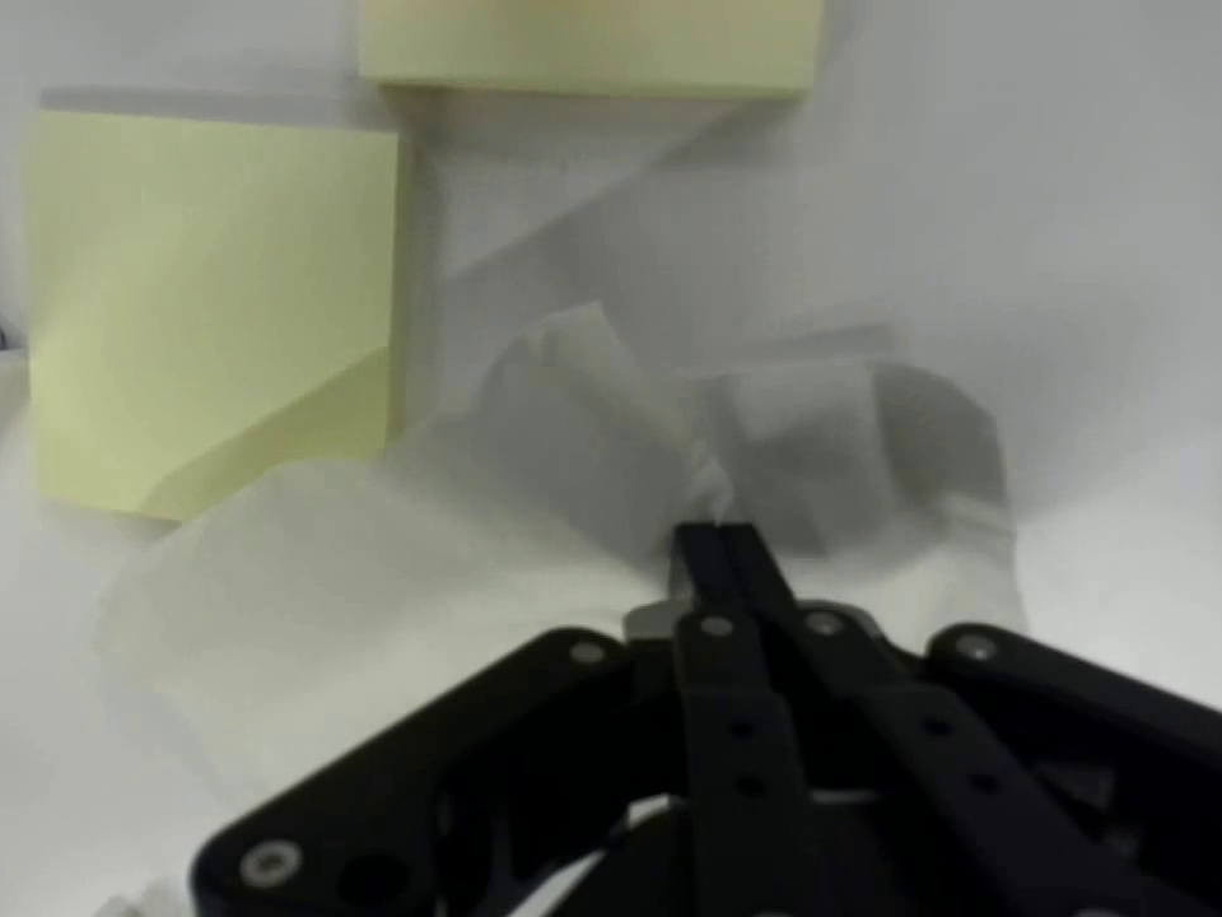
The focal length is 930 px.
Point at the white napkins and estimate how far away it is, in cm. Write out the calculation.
Pixel: (345, 610)
Opposite edges: (97, 630), (994, 424)
Size in pixels = sqrt((994 - 97)**2 + (630 - 424)**2) = 920 px
True size ~ 18.2 cm
Depth = focal length * true size / size in pixels = 930 * 18.2 / 920 = 18.4 cm
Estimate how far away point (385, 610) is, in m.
0.18
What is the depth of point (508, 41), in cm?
15.3
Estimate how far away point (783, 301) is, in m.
0.16
